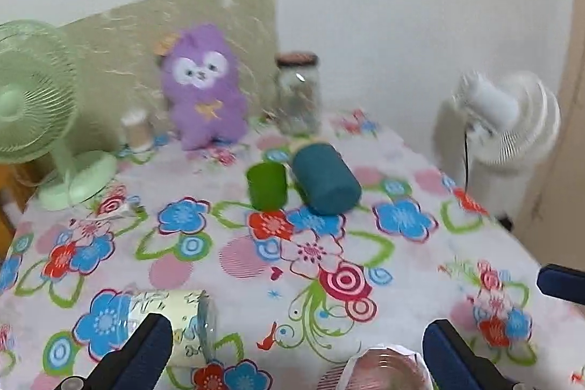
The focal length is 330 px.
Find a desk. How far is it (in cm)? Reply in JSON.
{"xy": [206, 260], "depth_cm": 36.1}
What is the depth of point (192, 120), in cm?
52.7
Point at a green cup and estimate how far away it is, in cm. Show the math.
Pixel: (266, 184)
Edge pixels: (263, 161), (272, 211)
Span in the image = sqrt((272 - 263)**2 + (211 - 161)**2) = 51 px
Real span ~ 6.7 cm
Distance = focal length * real span / span in the image = 330 * 6.7 / 51 = 43.4 cm
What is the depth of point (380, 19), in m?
0.612
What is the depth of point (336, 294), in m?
0.317
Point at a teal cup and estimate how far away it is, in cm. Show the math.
Pixel: (327, 179)
Edge pixels: (301, 195), (346, 165)
Span in the image = sqrt((346 - 301)**2 + (195 - 165)**2) = 54 px
Real span ~ 6.8 cm
Distance = focal length * real span / span in the image = 330 * 6.8 / 54 = 41.6 cm
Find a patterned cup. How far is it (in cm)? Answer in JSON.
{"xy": [185, 324], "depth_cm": 23.3}
